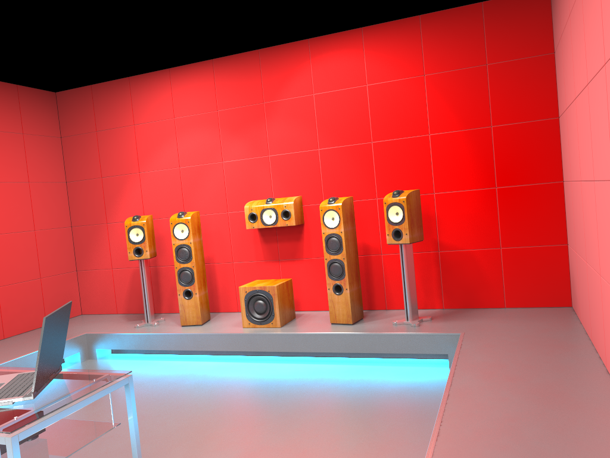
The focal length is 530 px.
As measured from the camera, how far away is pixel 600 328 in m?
2.90

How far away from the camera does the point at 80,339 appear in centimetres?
490

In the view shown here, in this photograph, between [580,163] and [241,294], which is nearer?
[580,163]

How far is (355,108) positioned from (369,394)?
249 centimetres

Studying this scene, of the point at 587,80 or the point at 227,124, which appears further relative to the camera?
the point at 227,124

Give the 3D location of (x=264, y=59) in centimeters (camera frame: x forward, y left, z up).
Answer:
(495, 38, 159)

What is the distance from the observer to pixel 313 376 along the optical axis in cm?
391

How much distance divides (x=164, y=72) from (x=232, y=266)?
2085 millimetres

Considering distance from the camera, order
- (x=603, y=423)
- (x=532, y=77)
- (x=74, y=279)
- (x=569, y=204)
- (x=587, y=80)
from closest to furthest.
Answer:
(x=603, y=423)
(x=587, y=80)
(x=569, y=204)
(x=532, y=77)
(x=74, y=279)

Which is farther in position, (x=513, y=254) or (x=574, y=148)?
(x=513, y=254)

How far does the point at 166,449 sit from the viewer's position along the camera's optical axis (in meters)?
2.92

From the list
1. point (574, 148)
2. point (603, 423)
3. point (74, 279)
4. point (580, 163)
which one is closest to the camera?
point (603, 423)

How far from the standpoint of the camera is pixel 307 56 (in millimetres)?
4807

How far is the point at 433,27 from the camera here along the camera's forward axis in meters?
4.40

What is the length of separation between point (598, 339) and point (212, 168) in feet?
11.9

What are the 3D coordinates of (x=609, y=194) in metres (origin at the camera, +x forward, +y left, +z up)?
(2.37, -1.37, 0.16)

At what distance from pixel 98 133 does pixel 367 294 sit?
3.36 m

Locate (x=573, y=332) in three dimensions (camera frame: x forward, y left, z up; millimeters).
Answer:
(3524, -1790, -689)

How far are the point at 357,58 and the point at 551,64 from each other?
1563 millimetres

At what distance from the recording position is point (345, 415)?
10.3 feet

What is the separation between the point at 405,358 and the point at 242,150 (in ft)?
8.07

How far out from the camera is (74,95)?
18.9 ft

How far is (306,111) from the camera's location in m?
4.85
